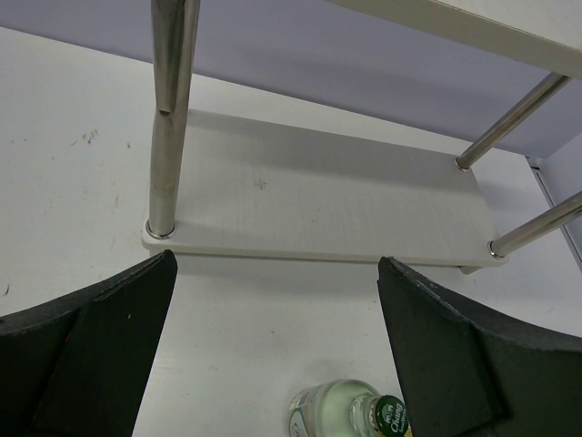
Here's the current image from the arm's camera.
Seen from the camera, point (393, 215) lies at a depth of 48.5 centimeters.
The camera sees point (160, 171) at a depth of 27.9 centimeters.
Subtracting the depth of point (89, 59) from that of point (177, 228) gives -15.7 centimeters.
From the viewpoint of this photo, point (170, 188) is 30.1 centimeters away.
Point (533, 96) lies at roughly 45.8 centimeters from the camera.
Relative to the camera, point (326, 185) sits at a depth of 47.2 centimeters.
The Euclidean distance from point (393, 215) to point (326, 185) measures 10.2 centimeters.
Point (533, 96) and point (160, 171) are 47.1 centimeters apart.
